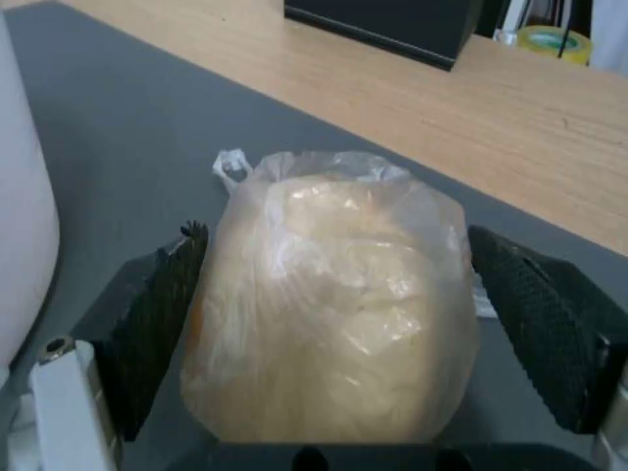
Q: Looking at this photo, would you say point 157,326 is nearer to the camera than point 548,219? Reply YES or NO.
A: YES
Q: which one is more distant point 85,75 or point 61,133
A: That's point 85,75.
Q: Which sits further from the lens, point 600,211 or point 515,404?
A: I'd go with point 600,211.
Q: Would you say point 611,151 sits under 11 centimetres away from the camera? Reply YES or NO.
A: NO
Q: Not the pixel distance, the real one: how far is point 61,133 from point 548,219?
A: Approximately 30 centimetres.
